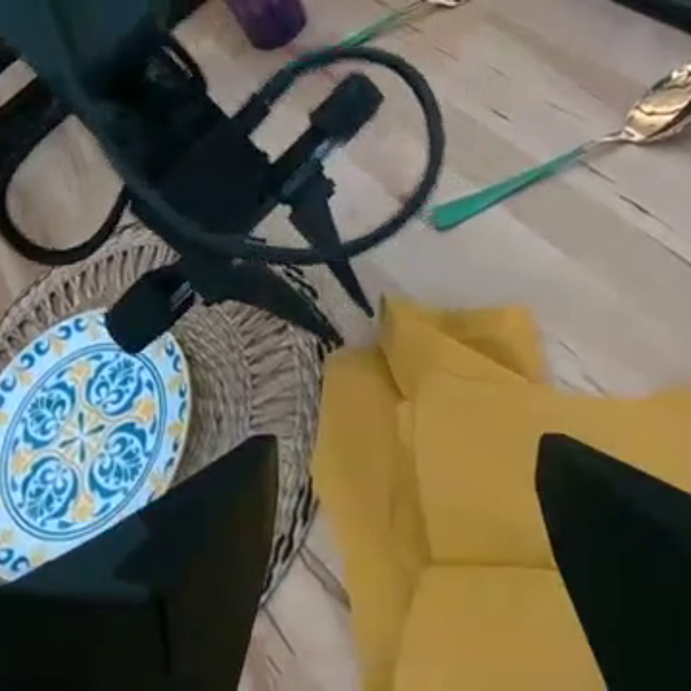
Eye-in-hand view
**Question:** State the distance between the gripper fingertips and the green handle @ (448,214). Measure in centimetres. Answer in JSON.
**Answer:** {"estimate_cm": 36}

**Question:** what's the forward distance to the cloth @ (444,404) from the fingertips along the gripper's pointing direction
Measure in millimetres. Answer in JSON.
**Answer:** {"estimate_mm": 242}

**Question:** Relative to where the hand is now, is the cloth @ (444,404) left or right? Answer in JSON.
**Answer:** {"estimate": "right"}

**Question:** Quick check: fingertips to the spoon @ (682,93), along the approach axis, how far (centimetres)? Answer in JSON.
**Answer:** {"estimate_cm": 32}

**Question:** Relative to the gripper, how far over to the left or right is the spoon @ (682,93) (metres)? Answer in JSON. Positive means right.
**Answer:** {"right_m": 0.20}

